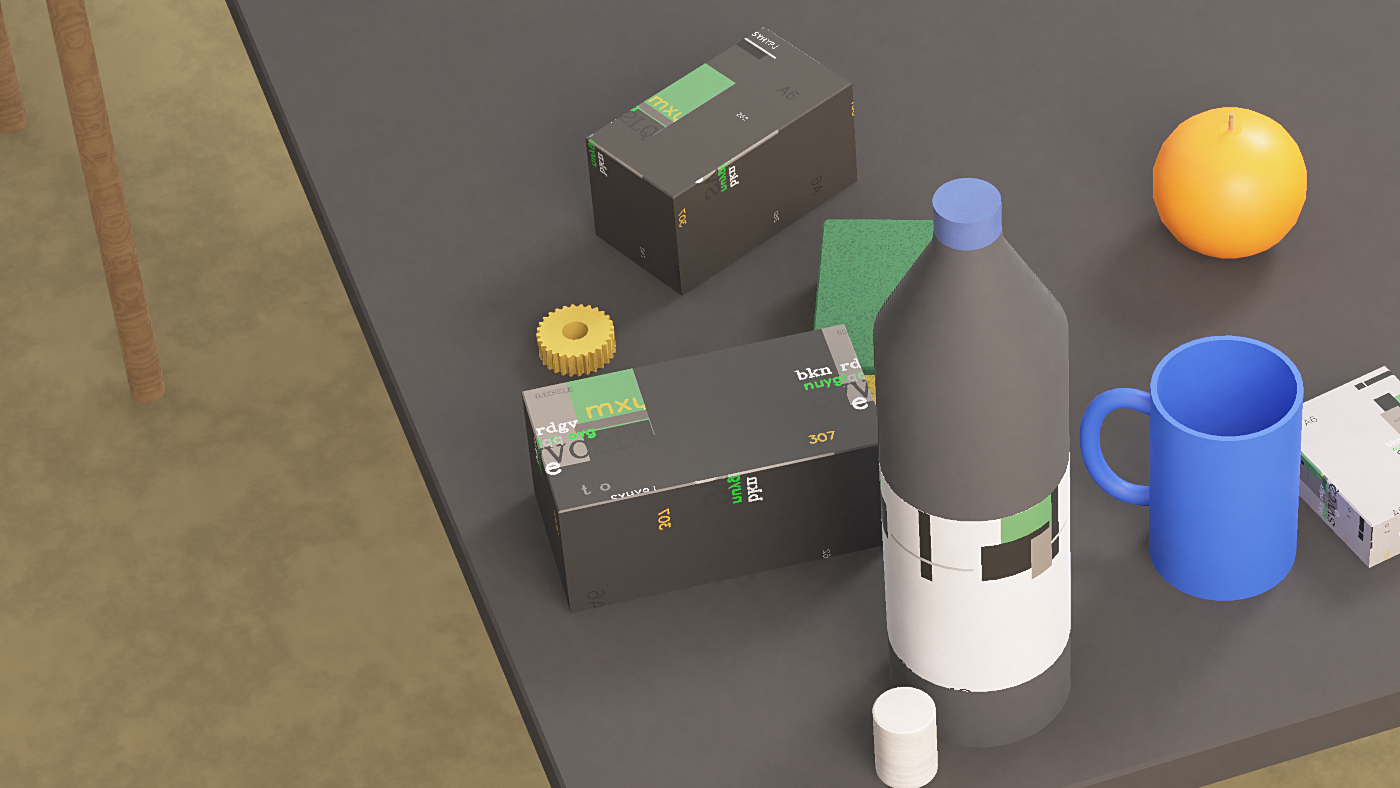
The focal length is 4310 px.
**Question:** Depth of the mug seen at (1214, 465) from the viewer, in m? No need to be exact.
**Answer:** around 2.1 metres

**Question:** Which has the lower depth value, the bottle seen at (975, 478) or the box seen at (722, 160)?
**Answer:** the bottle

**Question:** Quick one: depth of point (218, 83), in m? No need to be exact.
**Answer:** around 3.8 metres

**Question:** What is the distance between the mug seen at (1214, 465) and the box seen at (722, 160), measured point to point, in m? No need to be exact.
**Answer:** around 0.4 metres

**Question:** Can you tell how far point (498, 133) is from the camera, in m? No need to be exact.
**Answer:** around 2.4 metres

